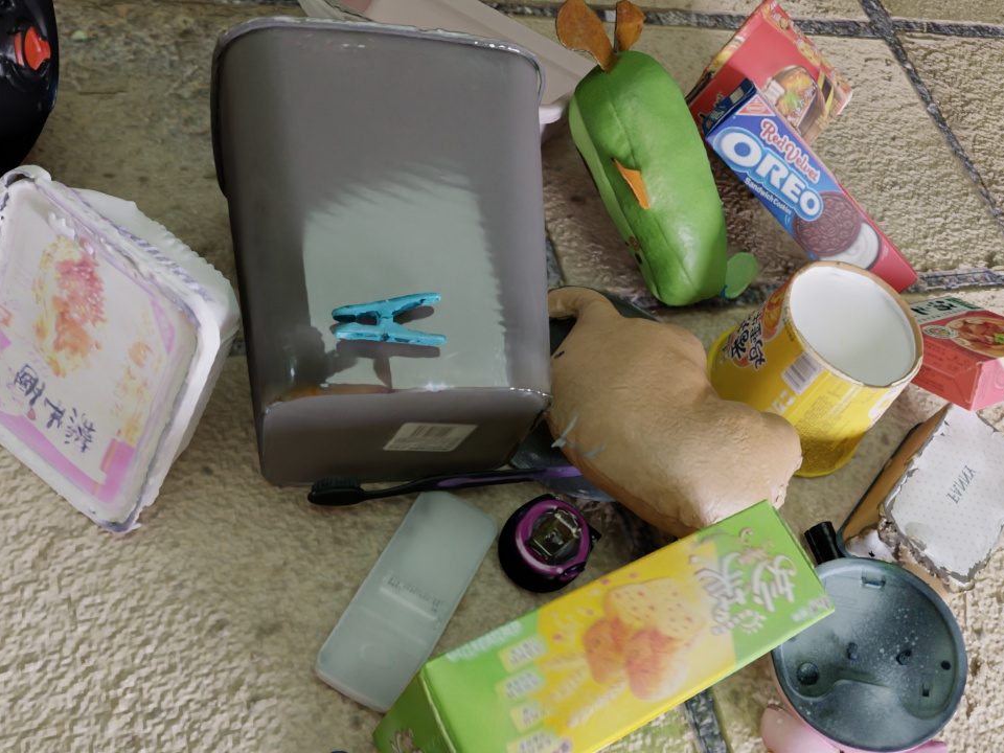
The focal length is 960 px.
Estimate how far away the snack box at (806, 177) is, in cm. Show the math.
Edges: (724, 97), (901, 292)
Physical span ≈ 21.1 cm
Apparent span = √((901 - 724)² + (292 - 97)²) = 263 px
Distance from the camera = focal length · physical span / apparent span = 960 · 21.1 / 263 = 77.0 cm
